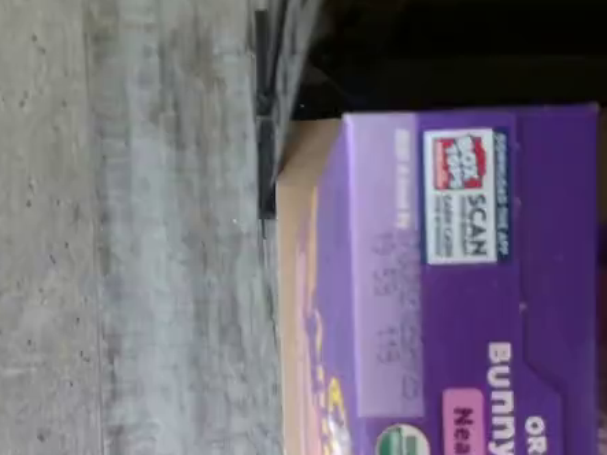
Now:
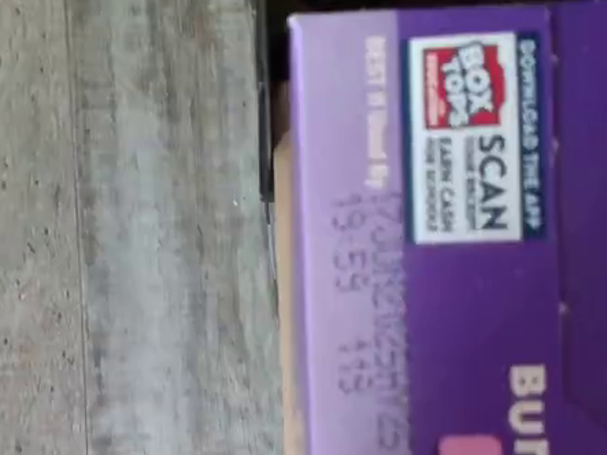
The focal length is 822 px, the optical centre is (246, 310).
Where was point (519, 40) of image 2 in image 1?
[496, 133]
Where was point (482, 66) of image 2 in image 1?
[472, 150]
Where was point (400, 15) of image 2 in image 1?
[418, 116]
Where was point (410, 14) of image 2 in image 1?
[424, 115]
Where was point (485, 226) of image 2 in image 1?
[473, 253]
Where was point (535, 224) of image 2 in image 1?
[504, 251]
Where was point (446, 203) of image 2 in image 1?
[447, 238]
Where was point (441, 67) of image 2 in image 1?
[445, 150]
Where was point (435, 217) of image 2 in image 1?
[440, 247]
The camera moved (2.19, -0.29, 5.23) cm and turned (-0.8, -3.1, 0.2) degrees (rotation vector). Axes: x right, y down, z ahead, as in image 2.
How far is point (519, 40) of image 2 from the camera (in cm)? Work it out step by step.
In image 1: (496, 133)
Lens distortion: small
Without the rotation = (496, 133) rotated by (0.8, 3.1, -0.2) degrees = (546, 117)
Disparity in y = 117 - 40 = 77 px
Pixels from centre = 117 - 310 = -193 px
Depth = (focal length * move down - pixels from centre * move ahead) / disparity = (822 * (-0.29) - (-193) * 5.23) / 77 = (-238.38 - (-1009.39)) / 77 = 771.01 / 77 = 10.0 cm
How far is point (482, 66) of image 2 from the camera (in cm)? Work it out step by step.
In image 1: (472, 150)
Lens distortion: small
Without the rotation = (472, 150) rotated by (0.8, 3.1, -0.2) degrees = (521, 134)
Disparity in y = 134 - 66 = 68 px
Pixels from centre = 134 - 310 = -176 px
Depth = (focal length * move down - pixels from centre * move ahead) / disparity = (822 * (-0.29) - (-176) * 5.23) / 68 = (-238.38 - (-920.48)) / 68 = 682.1 / 68 = 10.0 cm
